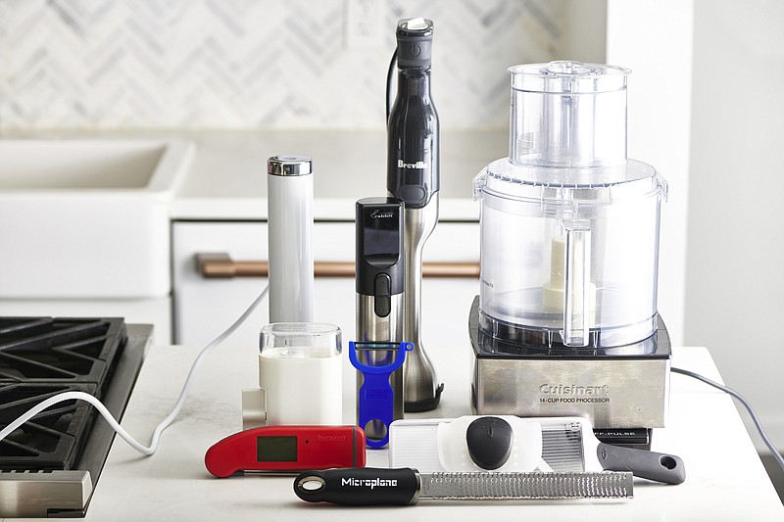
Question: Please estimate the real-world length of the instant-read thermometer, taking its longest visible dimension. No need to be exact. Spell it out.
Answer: Sixteen centimetres.

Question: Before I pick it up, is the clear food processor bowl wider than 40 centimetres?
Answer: No.

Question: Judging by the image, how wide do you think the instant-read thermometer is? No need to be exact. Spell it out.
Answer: Four centimetres.

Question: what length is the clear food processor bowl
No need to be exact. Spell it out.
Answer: Twenty-nine centimetres.

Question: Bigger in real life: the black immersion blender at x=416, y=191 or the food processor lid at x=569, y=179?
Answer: The black immersion blender.

